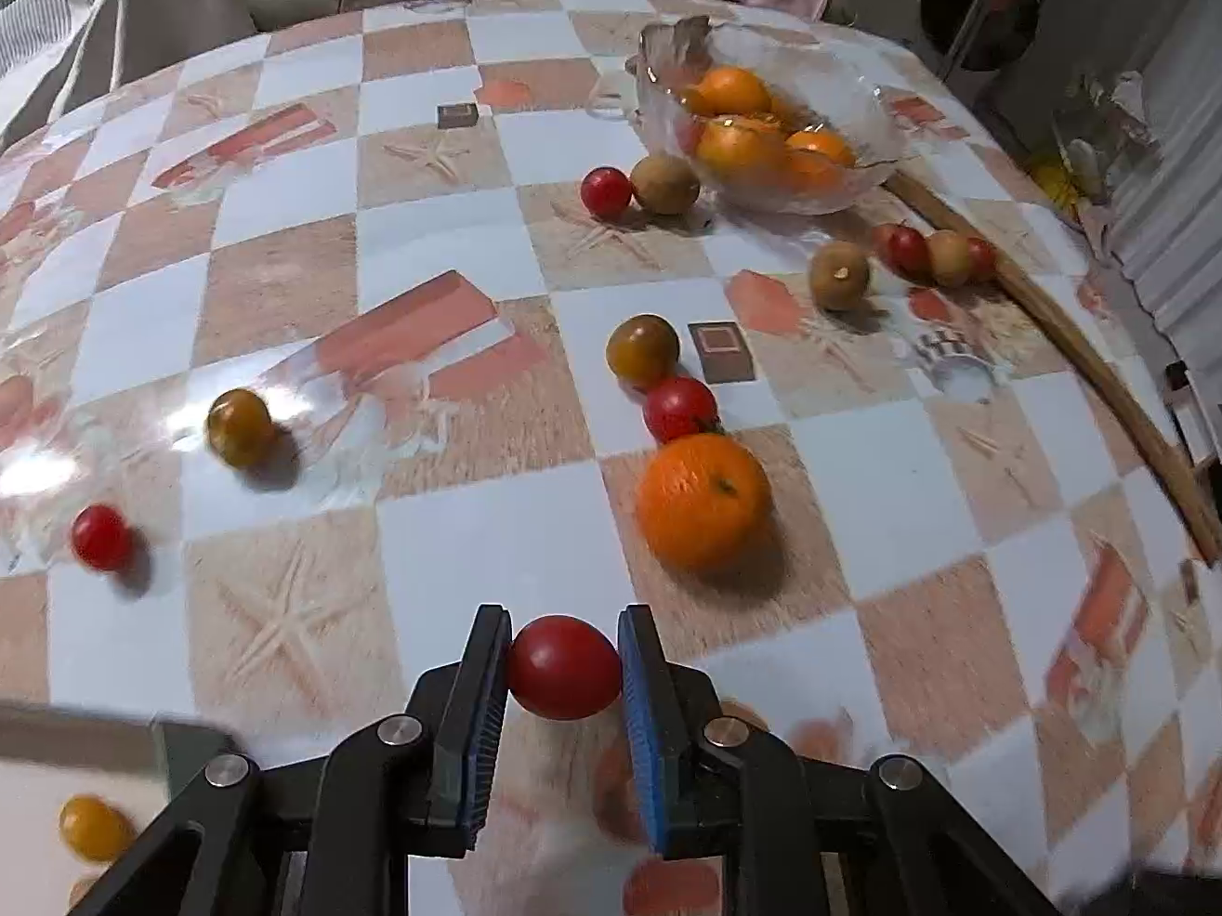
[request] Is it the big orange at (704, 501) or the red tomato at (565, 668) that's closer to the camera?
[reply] red tomato
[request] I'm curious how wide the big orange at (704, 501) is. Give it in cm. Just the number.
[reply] 3.6
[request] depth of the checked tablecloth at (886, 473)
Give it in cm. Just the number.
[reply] 17.7
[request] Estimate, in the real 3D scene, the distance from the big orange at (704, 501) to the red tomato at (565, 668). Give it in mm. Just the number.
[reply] 54
